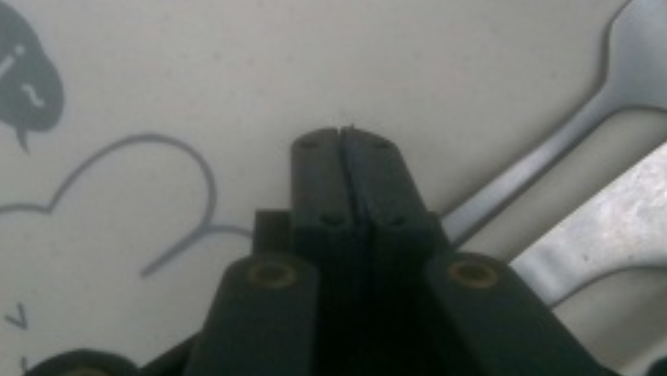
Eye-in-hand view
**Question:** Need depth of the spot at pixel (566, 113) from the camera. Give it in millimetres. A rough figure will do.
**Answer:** 116

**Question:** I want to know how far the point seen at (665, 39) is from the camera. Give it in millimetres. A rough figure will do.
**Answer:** 114

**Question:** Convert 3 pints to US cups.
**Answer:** 6 US cups, using US pints

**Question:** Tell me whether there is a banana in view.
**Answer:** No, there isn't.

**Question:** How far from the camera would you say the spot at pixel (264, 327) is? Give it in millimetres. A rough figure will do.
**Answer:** 62

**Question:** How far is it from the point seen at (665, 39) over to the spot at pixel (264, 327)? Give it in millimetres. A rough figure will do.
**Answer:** 96

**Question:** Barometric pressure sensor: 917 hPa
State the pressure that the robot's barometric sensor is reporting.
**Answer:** The barometric sensor reports 917 hPa.

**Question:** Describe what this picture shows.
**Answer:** A black gripper reaches over a pale surface printed with grey drawings, with two shiny silver metal objects partly visible on the right.

